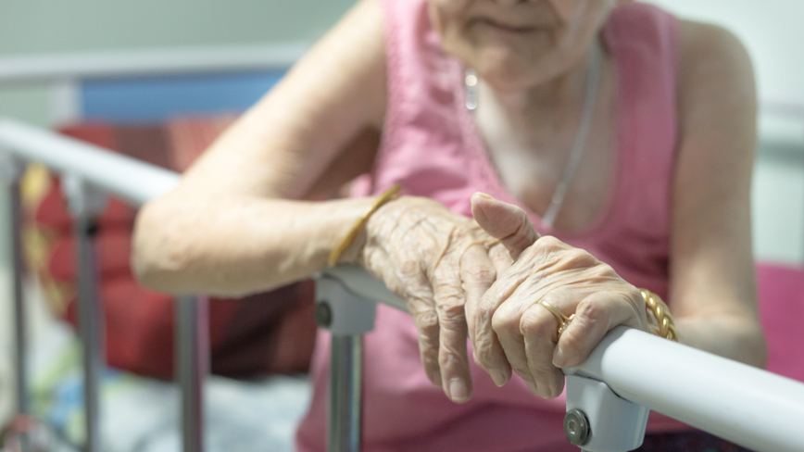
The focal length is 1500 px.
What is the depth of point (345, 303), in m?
1.109
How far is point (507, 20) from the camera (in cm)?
111.9
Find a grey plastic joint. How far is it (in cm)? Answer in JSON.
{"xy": [602, 417], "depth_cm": 88.3}
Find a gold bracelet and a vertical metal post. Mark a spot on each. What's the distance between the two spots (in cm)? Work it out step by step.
Gold bracelet: pixel (361, 224), depth ≈ 106.6 cm
Vertical metal post: pixel (89, 339), depth ≈ 142.2 cm
Gap in the image plane ≈ 29.8 cm
Depth gap = 142.2 - 106.6 = 35.6 cm
Distance = √(gap in the image plane² + depth gap²) = √(29.8² + 35.6²) = 46.4 cm
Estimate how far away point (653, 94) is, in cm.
122.0
